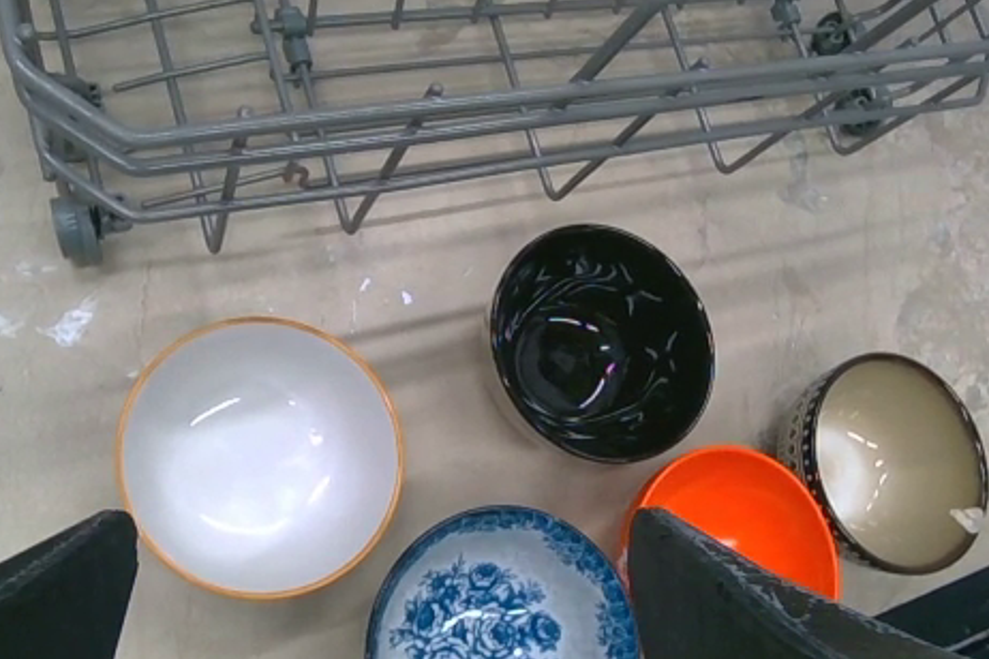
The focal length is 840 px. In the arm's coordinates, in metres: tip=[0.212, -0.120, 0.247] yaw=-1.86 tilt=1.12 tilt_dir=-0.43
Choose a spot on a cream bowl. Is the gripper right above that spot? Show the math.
Cream bowl: at (260, 433)
Spot straight below the gripper: (261, 575)
Error right in the image ≈ -0.002 m
Error up in the image ≈ 0.062 m
Image right, in the arm's axes = (cos(yaw), sin(yaw)) = (cos(-1.86), sin(-1.86)) = (-0.285, -0.958)
Image up, in the arm's axes = (-sin(yaw), cos(yaw)) = (0.958, -0.285)
Move = error right · image right + error up · image up = -0.002 · (-0.285, -0.958) + 0.062 · (0.958, -0.285) = (0.060, -0.016) m
Target = tip + move = (0.212, -0.120) + (0.060, -0.016) = (0.272, -0.136) m
Distance to move = √(0.060² + (-0.016)²) = 0.062 m
Lined up (within 0.02 m)? 0.062 ≥ 0.02, so no
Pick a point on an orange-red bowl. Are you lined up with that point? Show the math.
Orange-red bowl: at (726, 488)
Spot straight below the gripper: (261, 575)
Error right in the image ≈ 0.222 m
Error up in the image ≈ 0.045 m
Image right, in the arm's axes = (cos(yaw), sin(yaw)) = (cos(-1.86), sin(-1.86)) = (-0.285, -0.958)
Image up, in the arm's axes = (-sin(yaw), cos(yaw)) = (0.958, -0.285)
Move = error right · image right + error up · image up = 0.222 · (-0.285, -0.958) + 0.045 · (0.958, -0.285) = (-0.020, -0.226) m
Target = tip + move = (0.212, -0.120) + (-0.020, -0.226) = (0.192, -0.346) m
Distance to move = √((-0.020)² + (-0.226)²) = 0.227 m
Lined up (within 0.02 m)? 0.227 ≥ 0.02, so no
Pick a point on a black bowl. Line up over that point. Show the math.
Black bowl: at (602, 347)
Spot straight below the gripper: (261, 575)
Error right in the image ≈ 0.167 m
Error up in the image ≈ 0.118 m
Image right, in the arm's axes = (cos(yaw), sin(yaw)) = (cos(-1.86), sin(-1.86)) = (-0.285, -0.958)
Image up, in the arm's axes = (-sin(yaw), cos(yaw)) = (0.958, -0.285)
Move = error right · image right + error up · image up = 0.167 · (-0.285, -0.958) + 0.118 · (0.958, -0.285) = (0.065, -0.194) m
Target = tip + move = (0.212, -0.120) + (0.065, -0.194) = (0.277, -0.314) m
Distance to move = √(0.065² + (-0.194)²) = 0.205 m
Lined up to begin with (within 0.02 m)? 0.205 ≥ 0.02, so no
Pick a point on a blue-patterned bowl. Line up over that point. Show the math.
Blue-patterned bowl: at (504, 642)
Spot straight below the gripper: (261, 575)
Error right in the image ≈ 0.116 m
Error up in the image ≈ -0.027 m
Image right, in the arm's axes = (cos(yaw), sin(yaw)) = (cos(-1.86), sin(-1.86)) = (-0.285, -0.958)
Image up, in the arm's axes = (-sin(yaw), cos(yaw)) = (0.958, -0.285)
Move = error right · image right + error up · image up = 0.116 · (-0.285, -0.958) + (-0.027) · (0.958, -0.285) = (-0.059, -0.103) m
Target = tip + move = (0.212, -0.120) + (-0.059, -0.103) = (0.153, -0.223) m
Distance to move = √((-0.059)² + (-0.103)²) = 0.119 m
Lined up to begin with (within 0.02 m)? 0.119 ≥ 0.02, so no
